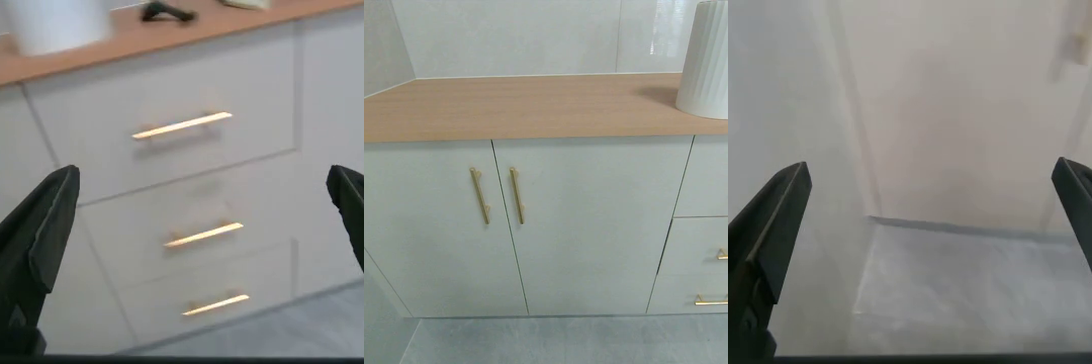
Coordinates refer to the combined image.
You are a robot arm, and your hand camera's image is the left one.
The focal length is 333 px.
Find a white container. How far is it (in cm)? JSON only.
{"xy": [52, 20], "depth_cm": 42.4}
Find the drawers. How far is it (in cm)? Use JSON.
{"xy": [183, 128], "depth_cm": 50.7}
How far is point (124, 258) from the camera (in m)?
0.659
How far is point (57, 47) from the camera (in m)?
0.442
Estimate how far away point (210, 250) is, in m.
0.703
